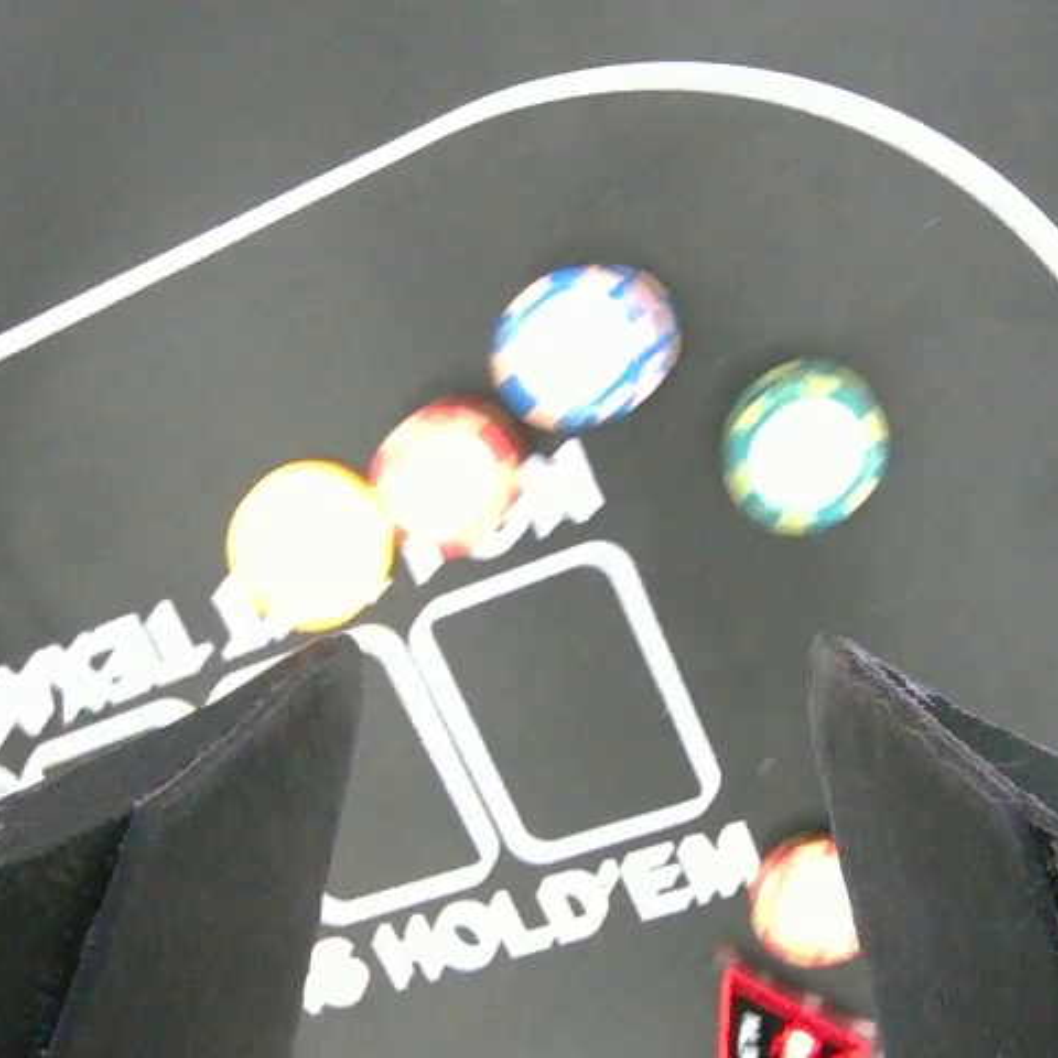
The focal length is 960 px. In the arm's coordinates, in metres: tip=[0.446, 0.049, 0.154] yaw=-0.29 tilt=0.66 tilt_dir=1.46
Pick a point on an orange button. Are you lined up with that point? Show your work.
Orange button: pixel (309, 541)
Spot straight below the gripper: (647, 551)
Offset right in the picture ~ -0.104 m
Offset up in the picture ~ 0.002 m
Picture right, in the arm's axes = (cos(yaw), sin(yaw)) = (cos(-0.29), sin(-0.29)) = (0.958, -0.286)
Picture up, in the arm's axes = (-sin(yaw), cos(yaw)) = (0.286, 0.958)
Move = offset right * picture right + offset up * picture up = -0.104 * (0.958, -0.286) + 0.002 * (0.286, 0.958) = (-0.099, 0.032) m
New position = tip + move = (0.446, 0.049) + (-0.099, 0.032) = (0.347, 0.081) m
Length of the move = sqrt((-0.099)**2 + 0.032**2) = 0.104 m
Lined up (within 0.02 m)? 0.104 >= 0.02, so no
